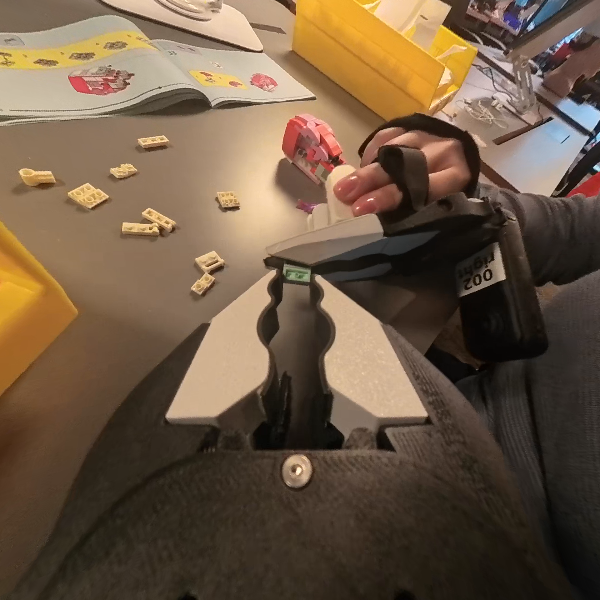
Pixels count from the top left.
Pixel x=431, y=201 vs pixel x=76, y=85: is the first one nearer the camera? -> Yes.
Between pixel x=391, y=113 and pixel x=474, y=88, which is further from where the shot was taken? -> pixel x=474, y=88
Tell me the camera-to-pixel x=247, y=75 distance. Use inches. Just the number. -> 14.1
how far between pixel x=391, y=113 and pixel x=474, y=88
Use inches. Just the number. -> 26.1
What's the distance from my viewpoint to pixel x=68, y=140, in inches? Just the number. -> 7.9
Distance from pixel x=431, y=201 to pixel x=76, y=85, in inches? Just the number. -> 12.8
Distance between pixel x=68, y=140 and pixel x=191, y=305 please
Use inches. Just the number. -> 6.8
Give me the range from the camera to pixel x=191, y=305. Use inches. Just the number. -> 6.6
